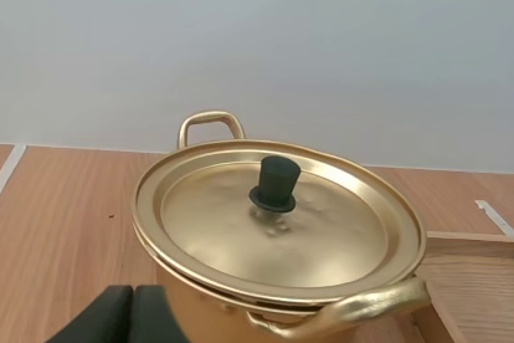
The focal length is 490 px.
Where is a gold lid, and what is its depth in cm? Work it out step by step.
Pixel: (351, 236)
Edges: (133, 205), (423, 241)
Size in the image = √((423 - 133)² + (241 - 205)²) = 292 px
Real size ≈ 16.4 cm
Depth = focal length · real size / size in the image = 490 · 16.4 / 292 = 27.5 cm
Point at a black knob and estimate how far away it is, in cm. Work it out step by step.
Pixel: (272, 195)
Edges: (270, 210), (279, 156)
Size in the image = √((279 - 270)² + (210 - 156)²) = 55 px
Real size ≈ 3.2 cm
Depth = focal length · real size / size in the image = 490 · 3.2 / 55 = 28.5 cm
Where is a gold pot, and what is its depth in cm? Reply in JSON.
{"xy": [281, 245], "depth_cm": 25.5}
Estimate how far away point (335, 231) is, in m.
0.269
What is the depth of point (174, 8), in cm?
42.2
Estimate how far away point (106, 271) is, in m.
0.340
